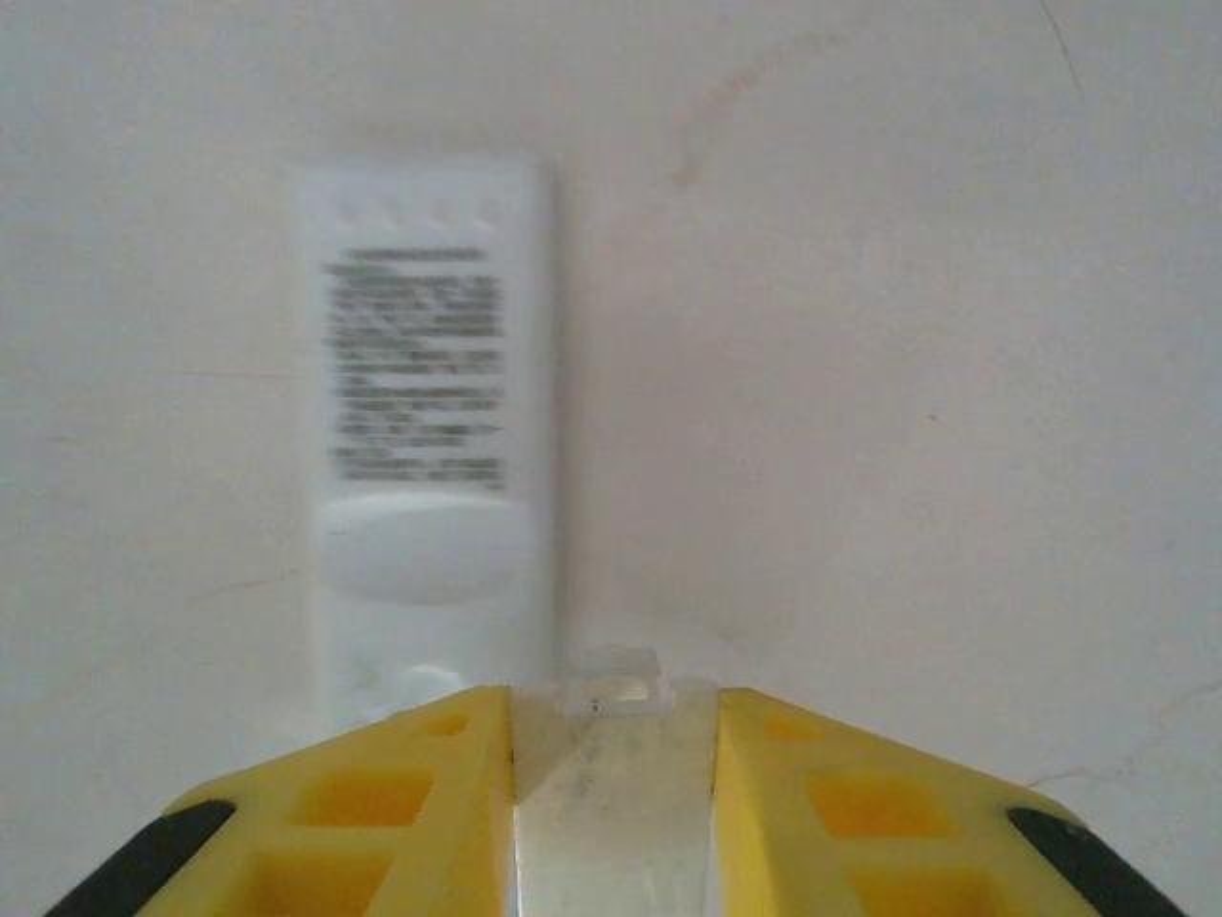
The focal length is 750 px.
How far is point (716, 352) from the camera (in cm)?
15.6
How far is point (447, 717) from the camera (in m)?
0.081
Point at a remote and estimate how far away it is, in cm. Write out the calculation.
Position in the image: (430, 459)
Opposite edges: (309, 448), (555, 439)
Apparent size = √((555 − 309)² + (448 − 439)²) = 246 px
True size ≈ 4.7 cm
Depth = focal length × true size ÷ apparent size = 750 × 4.7 ÷ 246 = 14.3 cm
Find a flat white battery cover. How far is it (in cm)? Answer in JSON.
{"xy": [611, 793], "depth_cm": 8.8}
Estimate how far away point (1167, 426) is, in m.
0.158
